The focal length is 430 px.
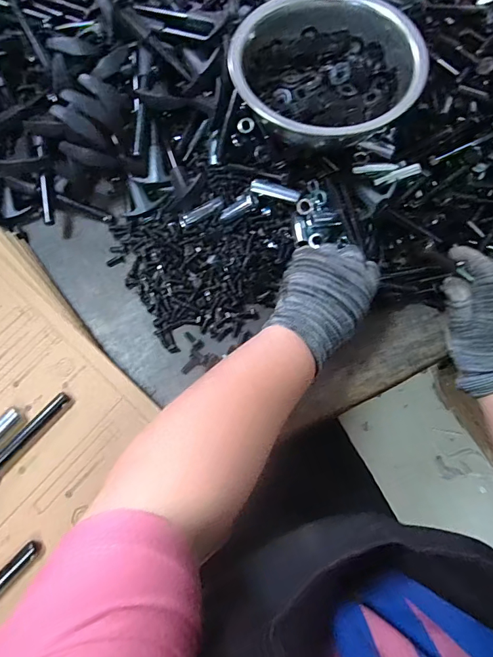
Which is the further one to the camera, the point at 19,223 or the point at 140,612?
the point at 19,223

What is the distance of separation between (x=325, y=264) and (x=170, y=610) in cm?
26.8

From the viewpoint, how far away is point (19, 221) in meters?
0.485

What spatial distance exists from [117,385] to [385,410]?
35.68 inches

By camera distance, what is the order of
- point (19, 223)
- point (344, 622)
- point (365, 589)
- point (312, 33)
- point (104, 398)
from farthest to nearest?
point (19, 223)
point (312, 33)
point (104, 398)
point (365, 589)
point (344, 622)

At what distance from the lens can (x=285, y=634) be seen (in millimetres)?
166

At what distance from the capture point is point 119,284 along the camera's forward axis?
0.468 m

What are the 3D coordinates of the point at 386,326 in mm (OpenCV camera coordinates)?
(142, -3, 439)

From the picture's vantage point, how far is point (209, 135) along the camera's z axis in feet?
1.539

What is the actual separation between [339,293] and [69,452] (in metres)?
0.273

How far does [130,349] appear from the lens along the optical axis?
0.439m

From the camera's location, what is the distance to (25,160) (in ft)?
1.474

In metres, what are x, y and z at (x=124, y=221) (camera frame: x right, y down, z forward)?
(-0.139, -0.123, 0.481)

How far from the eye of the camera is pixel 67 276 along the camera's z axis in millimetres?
470

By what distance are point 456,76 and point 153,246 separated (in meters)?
0.354

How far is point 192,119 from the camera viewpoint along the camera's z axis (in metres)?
0.475

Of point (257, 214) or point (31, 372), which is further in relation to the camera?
point (257, 214)

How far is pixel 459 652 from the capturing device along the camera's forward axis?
0.203 metres

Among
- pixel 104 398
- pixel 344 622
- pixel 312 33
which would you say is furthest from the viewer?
pixel 312 33

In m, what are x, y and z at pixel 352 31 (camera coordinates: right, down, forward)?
(0.111, -0.312, 0.438)

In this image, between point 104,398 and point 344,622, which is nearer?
point 344,622

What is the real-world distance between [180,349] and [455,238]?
301 millimetres

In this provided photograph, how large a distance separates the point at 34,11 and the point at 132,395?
0.549 metres
